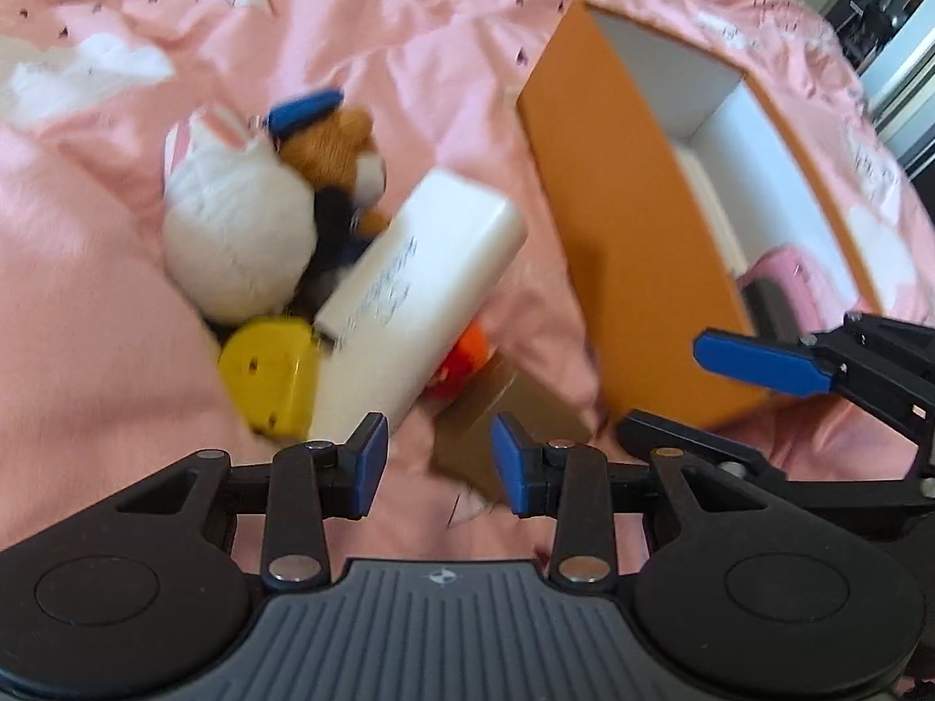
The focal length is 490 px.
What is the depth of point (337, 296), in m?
0.242
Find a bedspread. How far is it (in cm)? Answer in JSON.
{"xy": [63, 371], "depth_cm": 10.8}
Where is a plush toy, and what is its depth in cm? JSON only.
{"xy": [239, 210], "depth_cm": 20.2}
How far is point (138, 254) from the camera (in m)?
0.177
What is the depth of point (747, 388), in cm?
18.4
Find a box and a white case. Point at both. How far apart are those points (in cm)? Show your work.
Box: pixel (672, 174), depth: about 22.7 cm
White case: pixel (397, 314), depth: about 23.3 cm
Difference in the image plane: about 15.7 cm
Depth difference = 23.3 - 22.7 = 0.6 cm
Total distance = sqrt(difference in the image plane^2 + depth difference^2) = sqrt(15.7^2 + 0.6^2) = 15.7 cm
